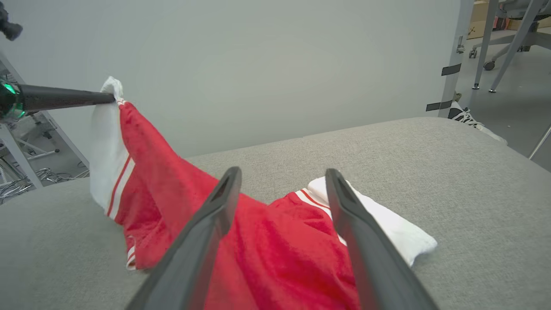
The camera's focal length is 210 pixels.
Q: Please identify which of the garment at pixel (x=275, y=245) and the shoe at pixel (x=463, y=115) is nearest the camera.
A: The garment
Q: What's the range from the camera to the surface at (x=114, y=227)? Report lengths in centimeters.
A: 29 centimeters
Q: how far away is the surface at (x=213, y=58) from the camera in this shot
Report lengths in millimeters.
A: 537 millimeters
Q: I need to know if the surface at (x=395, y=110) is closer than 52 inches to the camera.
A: Yes
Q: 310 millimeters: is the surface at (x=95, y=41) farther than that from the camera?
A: Yes
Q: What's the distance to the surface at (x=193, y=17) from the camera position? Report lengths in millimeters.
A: 487 millimeters
